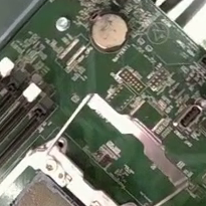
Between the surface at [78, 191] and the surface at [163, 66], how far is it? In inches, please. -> They're about 3.4 in apart.
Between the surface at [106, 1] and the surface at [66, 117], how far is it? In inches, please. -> They're about 2.8 in apart.
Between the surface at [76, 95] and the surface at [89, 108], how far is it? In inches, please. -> They're about 0.4 in apart.
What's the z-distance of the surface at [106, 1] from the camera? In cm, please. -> Around 23.8 cm.
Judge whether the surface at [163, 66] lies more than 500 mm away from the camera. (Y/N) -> N.
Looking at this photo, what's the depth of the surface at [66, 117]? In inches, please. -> Around 9.2 in.
